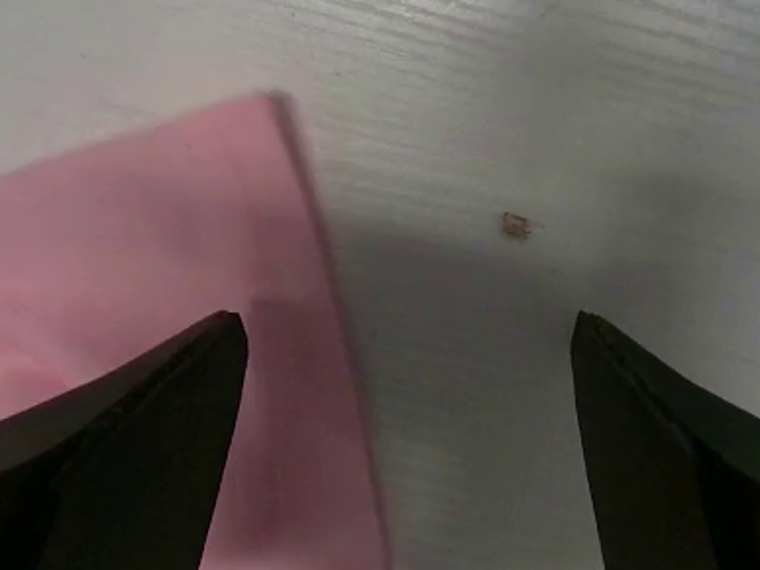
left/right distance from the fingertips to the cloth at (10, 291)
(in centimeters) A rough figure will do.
8 centimeters to the left
